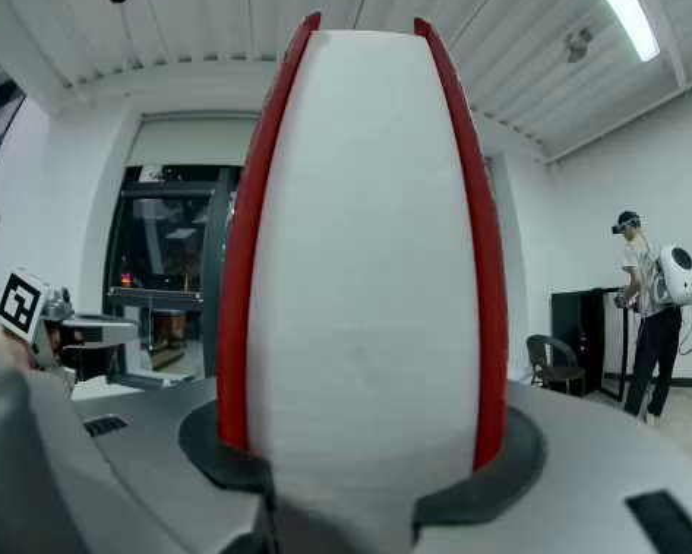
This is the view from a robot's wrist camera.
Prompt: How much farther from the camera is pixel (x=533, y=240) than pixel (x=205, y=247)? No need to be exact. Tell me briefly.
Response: I'd say 0.4m.

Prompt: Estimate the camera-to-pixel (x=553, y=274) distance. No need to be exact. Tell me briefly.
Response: The depth is 1.9m.

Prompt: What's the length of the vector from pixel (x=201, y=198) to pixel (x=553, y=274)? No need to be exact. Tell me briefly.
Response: About 3.6m apart.

